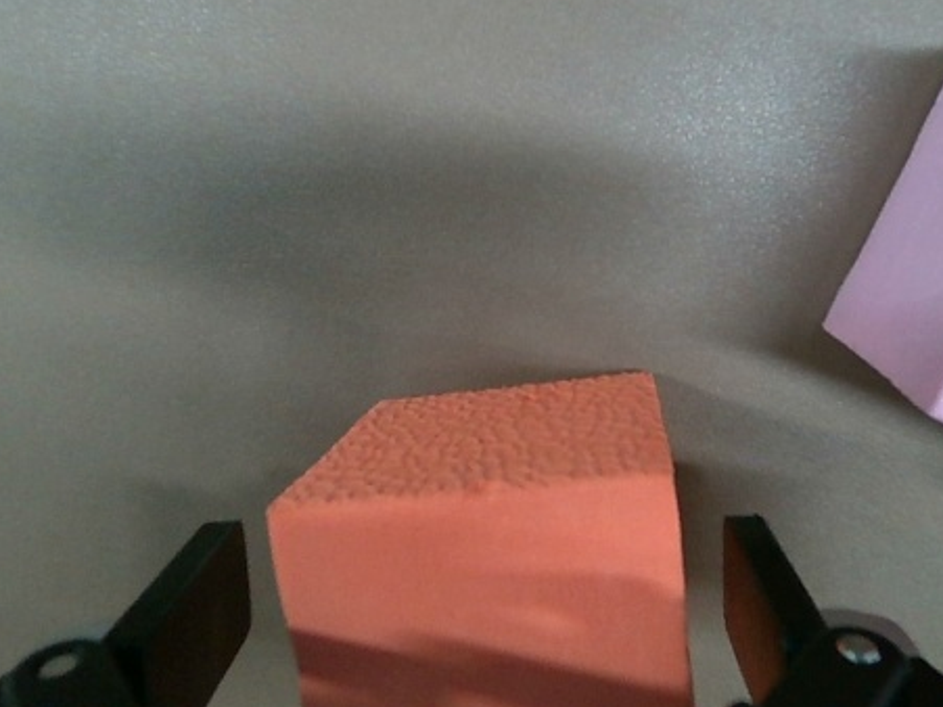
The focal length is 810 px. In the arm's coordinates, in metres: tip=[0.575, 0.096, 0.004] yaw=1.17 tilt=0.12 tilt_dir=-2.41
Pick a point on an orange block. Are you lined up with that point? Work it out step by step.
Orange block: pixel (484, 519)
Spot straight below the gripper: (487, 532)
Gap right in the picture ≈ 0.009 m
Gap up in the picture ≈ 0.025 m
Picture right, in the arm's axes = (cos(yaw), sin(yaw)) = (cos(1.17), sin(1.17)) = (0.390, 0.921)
Picture up, in the arm's axes = (-sin(yaw), cos(yaw)) = (-0.921, 0.390)
Move = gap right · picture right + gap up · picture up = 0.009 · (0.390, 0.921) + 0.025 · (-0.921, 0.390) = (-0.020, 0.018) m
Target = tip + move = (0.575, 0.096) + (-0.020, 0.018) = (0.555, 0.114) m
Distance to move = √((-0.020)² + 0.018²) = 0.027 m
Lined up (within 0.02 m)? 0.027 ≥ 0.02, so no
